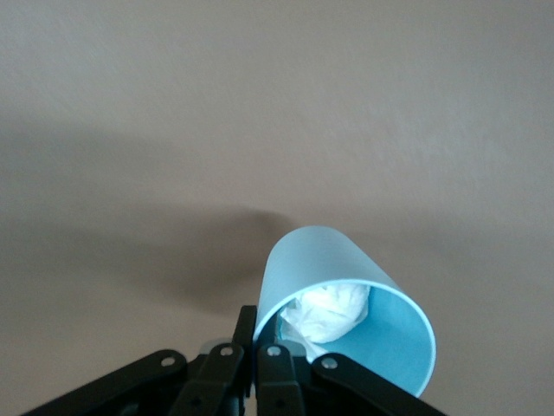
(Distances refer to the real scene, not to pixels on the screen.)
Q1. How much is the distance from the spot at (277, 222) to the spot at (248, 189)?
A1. Roughly 1.3 inches.

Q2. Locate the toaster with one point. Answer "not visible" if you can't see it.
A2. not visible

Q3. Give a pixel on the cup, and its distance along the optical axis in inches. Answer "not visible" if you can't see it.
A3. (316, 256), 6.0 inches

